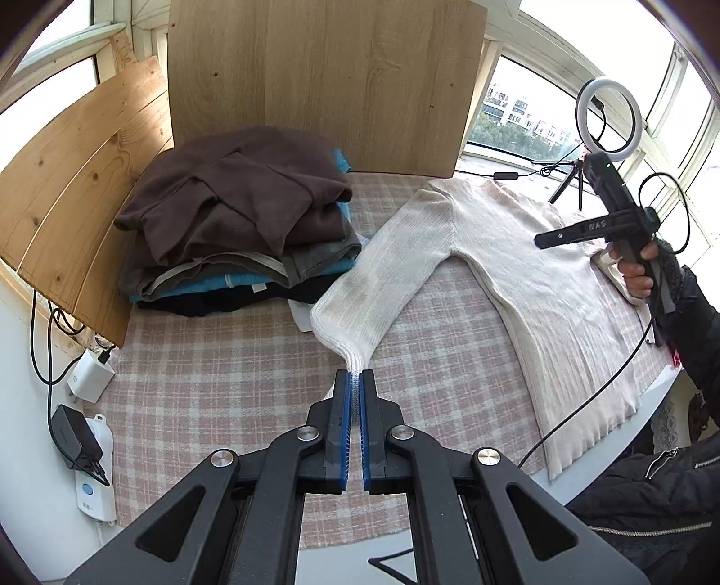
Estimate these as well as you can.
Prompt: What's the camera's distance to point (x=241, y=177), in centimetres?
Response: It's about 23.8 centimetres away.

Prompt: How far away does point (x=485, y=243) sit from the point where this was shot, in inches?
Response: 15.3 inches, roughly.

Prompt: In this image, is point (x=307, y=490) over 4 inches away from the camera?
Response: no

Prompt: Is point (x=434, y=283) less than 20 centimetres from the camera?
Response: no

